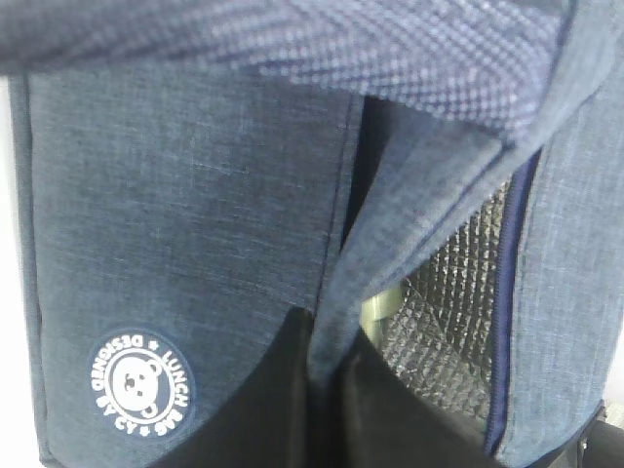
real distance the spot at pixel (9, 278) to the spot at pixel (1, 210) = 1.3 in
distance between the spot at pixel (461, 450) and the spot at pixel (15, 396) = 9.6 in
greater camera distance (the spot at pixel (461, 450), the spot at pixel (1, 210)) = the spot at pixel (1, 210)
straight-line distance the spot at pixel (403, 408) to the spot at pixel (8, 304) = 8.7 in
